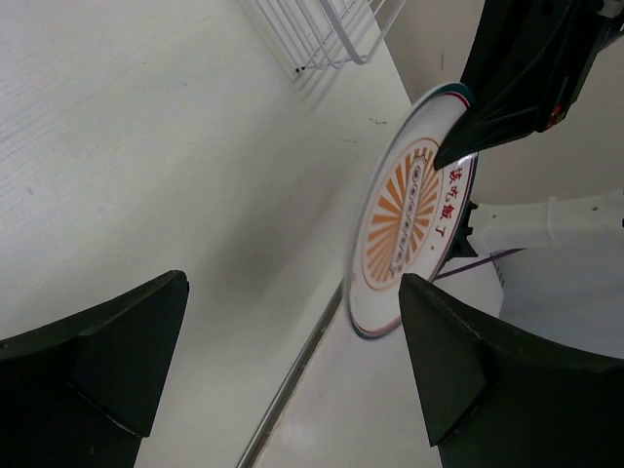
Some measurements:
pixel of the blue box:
not found
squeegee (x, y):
can't see any squeegee
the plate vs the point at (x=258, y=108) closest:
the plate
